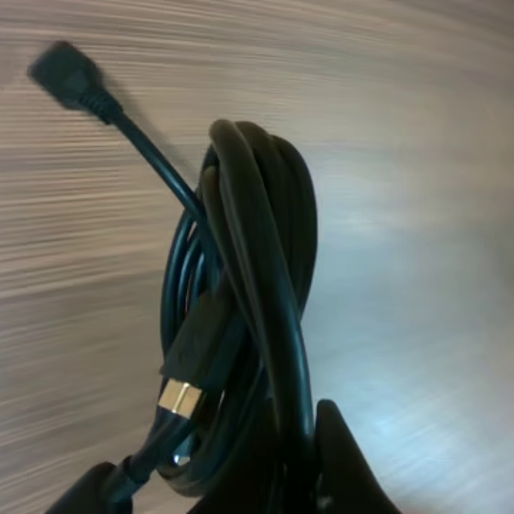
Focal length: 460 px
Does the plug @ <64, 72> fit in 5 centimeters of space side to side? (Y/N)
Y

